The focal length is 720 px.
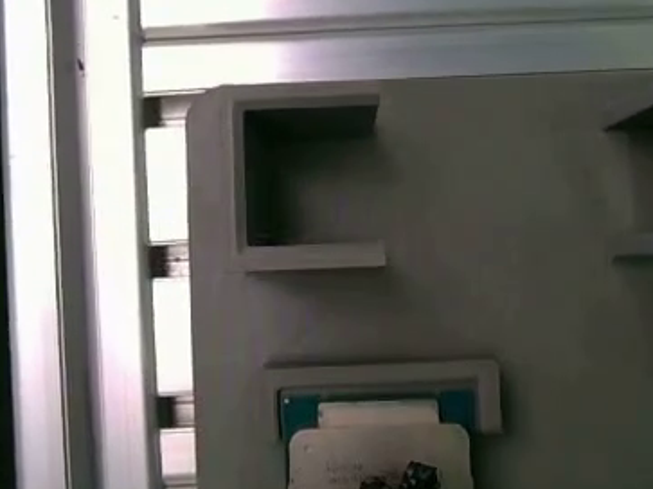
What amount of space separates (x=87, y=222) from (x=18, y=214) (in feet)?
0.057

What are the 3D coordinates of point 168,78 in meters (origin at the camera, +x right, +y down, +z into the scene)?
(-0.042, -0.045, 0.192)

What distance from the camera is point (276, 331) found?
18.4 cm

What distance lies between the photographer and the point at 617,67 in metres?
0.190

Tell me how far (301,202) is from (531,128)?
6.3 centimetres

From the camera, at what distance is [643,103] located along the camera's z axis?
158 millimetres

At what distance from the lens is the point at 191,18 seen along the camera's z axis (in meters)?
0.192

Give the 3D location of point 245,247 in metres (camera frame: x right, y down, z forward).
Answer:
(-0.016, 0.000, 0.144)

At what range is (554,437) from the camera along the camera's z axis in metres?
0.182

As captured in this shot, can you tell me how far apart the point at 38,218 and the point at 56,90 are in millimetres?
34

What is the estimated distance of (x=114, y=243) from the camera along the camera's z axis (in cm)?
19.1

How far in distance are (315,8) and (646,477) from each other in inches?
5.95

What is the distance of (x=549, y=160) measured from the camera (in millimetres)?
183

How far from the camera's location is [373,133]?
0.182 meters

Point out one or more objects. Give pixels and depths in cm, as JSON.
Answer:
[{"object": "cpu", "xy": [333, 453], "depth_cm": 16.7}]
